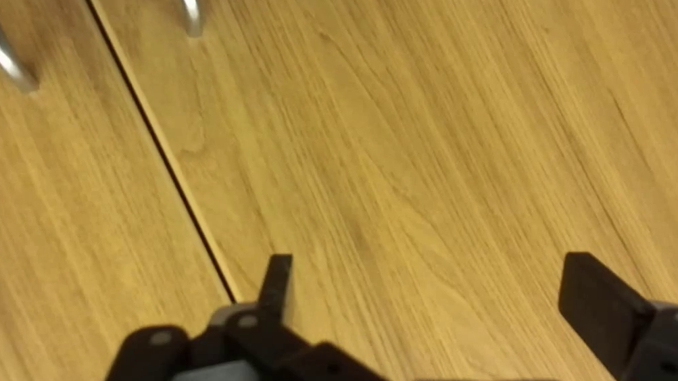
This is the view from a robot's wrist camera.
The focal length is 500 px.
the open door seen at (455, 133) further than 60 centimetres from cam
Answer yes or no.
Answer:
No open door in this image
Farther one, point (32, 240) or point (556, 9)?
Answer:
Point (556, 9)
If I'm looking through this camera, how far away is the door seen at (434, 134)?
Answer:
26.4 centimetres
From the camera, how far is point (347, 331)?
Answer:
23.2 centimetres
